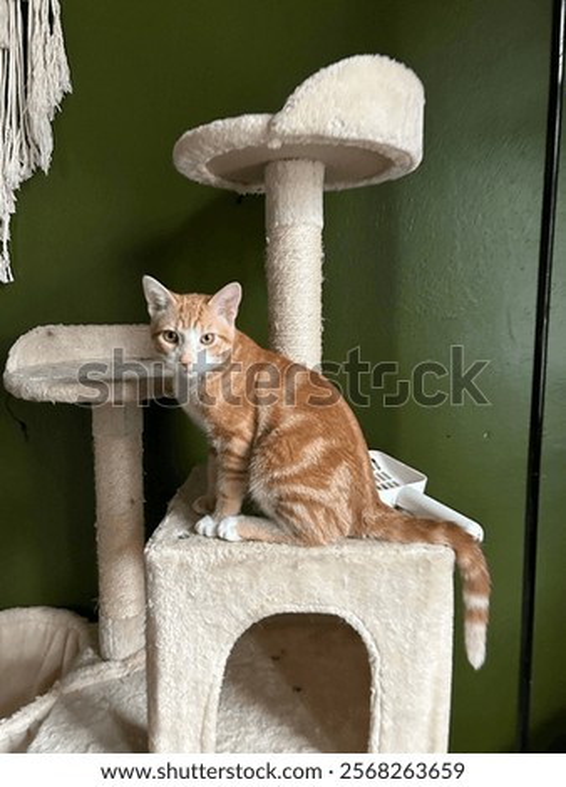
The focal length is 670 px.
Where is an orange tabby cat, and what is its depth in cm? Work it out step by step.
Pixel: (288, 447)
Edges: (144, 290), (483, 638)
Apparent span = √((483 - 144)² + (638 - 290)²) = 486 px
True span ≈ 55.2 cm
Depth = focal length · true span / apparent span = 670 · 55.2 / 486 = 76.1 cm
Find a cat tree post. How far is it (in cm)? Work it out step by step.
Pixel: (295, 257)
Edges: (293, 159), (297, 360)
Apparent span = √((297 - 293)² + (360 - 159)²) = 201 px
True span ≈ 26.4 cm
Depth = focal length · true span / apparent span = 670 · 26.4 / 201 = 88.0 cm
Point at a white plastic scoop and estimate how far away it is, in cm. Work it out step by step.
Pixel: (412, 493)
Edges: (370, 457), (483, 540)
Apparent span = √((483 - 370)² + (540 - 457)²) = 140 px
True span ≈ 17.9 cm
Depth = focal length · true span / apparent span = 670 · 17.9 / 140 = 85.7 cm
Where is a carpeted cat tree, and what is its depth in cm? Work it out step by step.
Pixel: (292, 578)
Edges: (282, 749), (322, 71)
Apparent span = √((322 - 282)² + (749 - 71)²) = 679 px
True span ≈ 73.9 cm
Depth = focal length · true span / apparent span = 670 · 73.9 / 679 = 72.9 cm
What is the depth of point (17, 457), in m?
1.123
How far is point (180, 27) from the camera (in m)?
1.020
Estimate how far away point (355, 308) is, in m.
1.063
